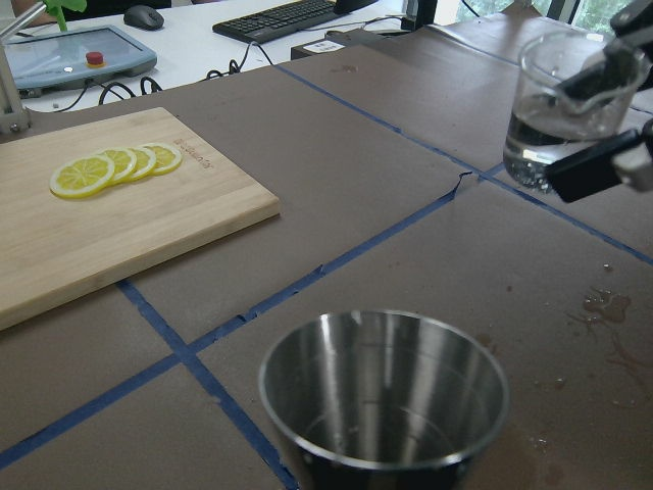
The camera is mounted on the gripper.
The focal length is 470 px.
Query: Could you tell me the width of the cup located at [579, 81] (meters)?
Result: Around 0.042 m
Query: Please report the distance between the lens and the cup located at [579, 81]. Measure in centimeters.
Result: Around 18.5 cm
